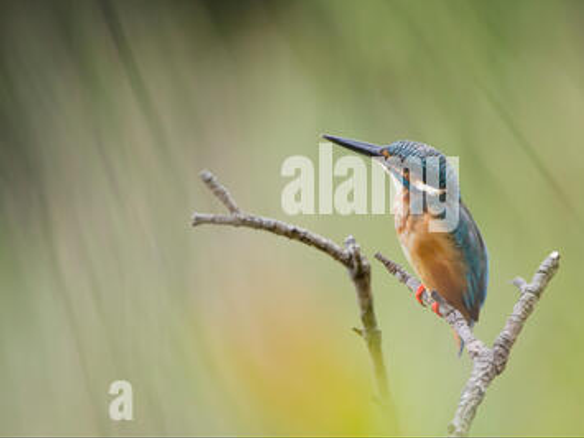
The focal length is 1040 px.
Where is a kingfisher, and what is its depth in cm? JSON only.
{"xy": [433, 224], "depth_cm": 62.7}
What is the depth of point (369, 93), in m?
0.69
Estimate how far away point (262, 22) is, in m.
0.72
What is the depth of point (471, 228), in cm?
62.4
